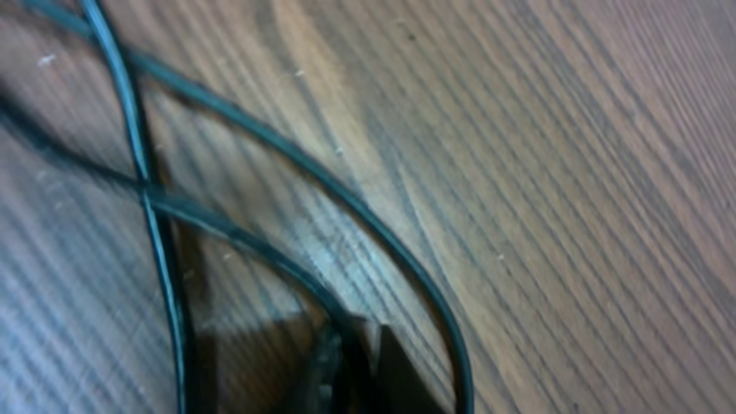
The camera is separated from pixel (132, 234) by 3.5 inches.
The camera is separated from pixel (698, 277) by 6.0 inches.
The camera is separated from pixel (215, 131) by 3.8 inches.
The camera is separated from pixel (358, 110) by 4.3 inches.
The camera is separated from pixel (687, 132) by 6.3 inches.
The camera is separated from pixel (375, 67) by 4.5 inches.
